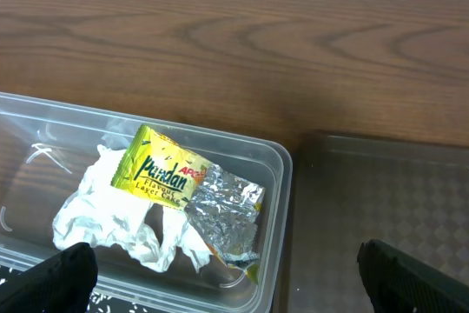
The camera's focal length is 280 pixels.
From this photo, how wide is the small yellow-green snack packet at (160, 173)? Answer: 0.064 m
